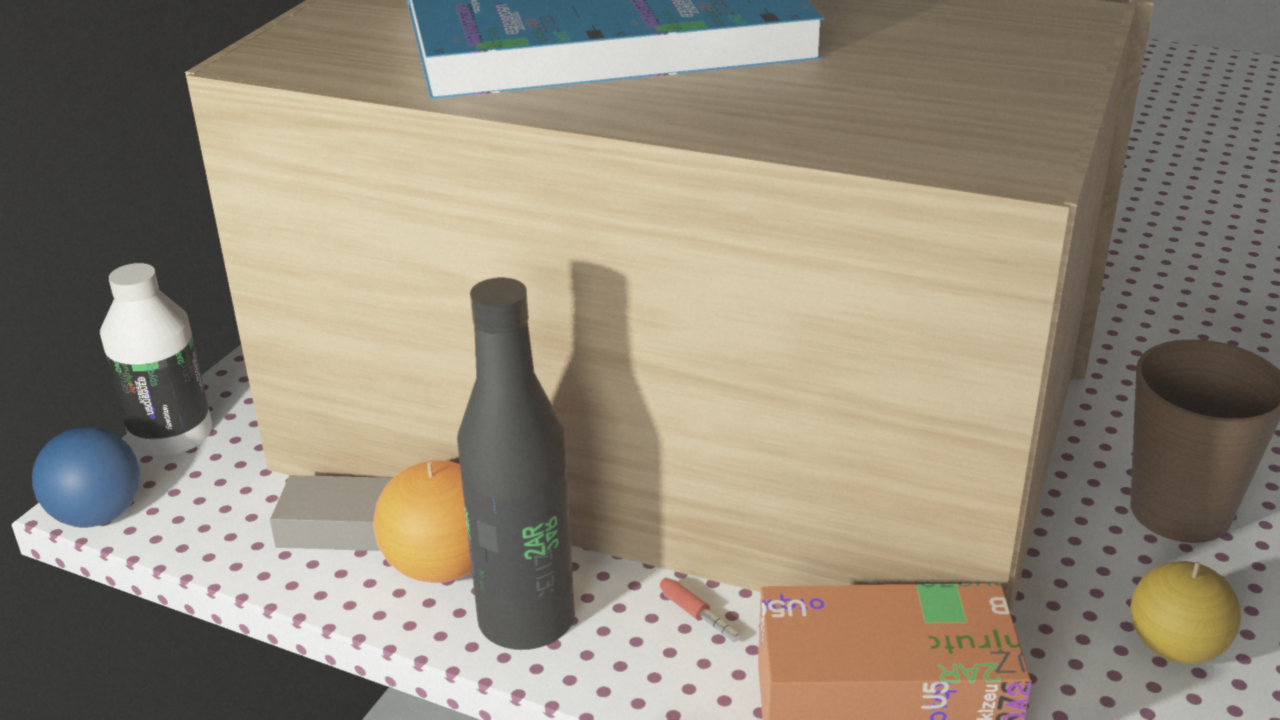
(1) Say the depth of the block located at [327, 513].
[A] 62 inches
[B] 107 inches
[C] 183 inches
[D] 36 inches
Solution: [D]
(2) How much distance separates the camera from the plug located at [695, 607]?
[A] 129 inches
[B] 66 inches
[C] 34 inches
[D] 250 inches
Solution: [C]
(3) Would the cup located at [1193, 449] be more than 20 inches from the camera in this shot?
[A] Yes
[B] No
Solution: [A]
(4) the camera and the bottle located at [154, 365] less than 90 inches apart?
[A] No
[B] Yes
Solution: [B]
(5) Looking at this photo, what's the depth of the spot at [711, 93]?
[A] 63 inches
[B] 16 inches
[C] 32 inches
[D] 126 inches
Solution: [C]
(6) Need depth of the spot at [177, 329] from the camera.
[A] 39 inches
[B] 71 inches
Solution: [A]
